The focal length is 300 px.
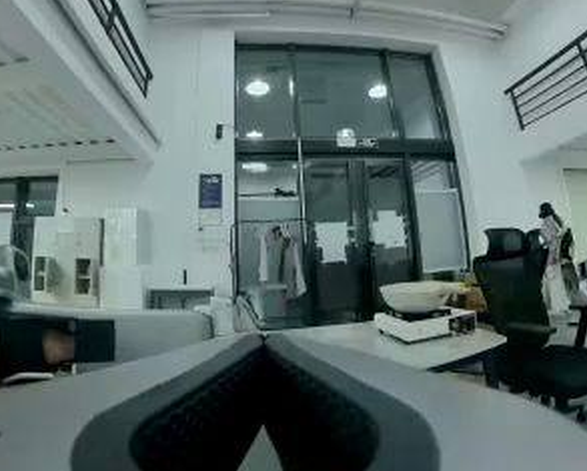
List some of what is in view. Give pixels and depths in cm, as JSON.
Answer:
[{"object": "stove", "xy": [421, 325], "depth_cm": 108.4}]

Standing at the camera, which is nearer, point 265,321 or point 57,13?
point 57,13

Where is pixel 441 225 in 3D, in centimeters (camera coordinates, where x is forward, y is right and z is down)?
(436.5, 221.4, -11.2)

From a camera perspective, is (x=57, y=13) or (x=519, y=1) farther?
(x=519, y=1)

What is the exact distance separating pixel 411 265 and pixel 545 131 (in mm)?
2936

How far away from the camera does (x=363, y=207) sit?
4173mm

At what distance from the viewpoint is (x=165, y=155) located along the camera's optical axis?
3.553 m

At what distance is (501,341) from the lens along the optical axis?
973 mm

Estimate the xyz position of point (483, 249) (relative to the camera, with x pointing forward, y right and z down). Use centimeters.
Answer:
(399.2, 267.6, 25.2)

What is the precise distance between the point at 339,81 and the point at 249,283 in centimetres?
333.7

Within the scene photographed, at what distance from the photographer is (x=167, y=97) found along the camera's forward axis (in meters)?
3.616

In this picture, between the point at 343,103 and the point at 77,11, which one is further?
the point at 343,103

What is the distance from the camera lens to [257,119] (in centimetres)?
409.6

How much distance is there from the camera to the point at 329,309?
13.083 ft

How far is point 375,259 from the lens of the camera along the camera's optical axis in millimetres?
4138

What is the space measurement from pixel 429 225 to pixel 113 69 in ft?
14.306

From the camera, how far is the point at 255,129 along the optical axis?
160.30 inches

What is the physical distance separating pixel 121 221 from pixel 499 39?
671.7 centimetres
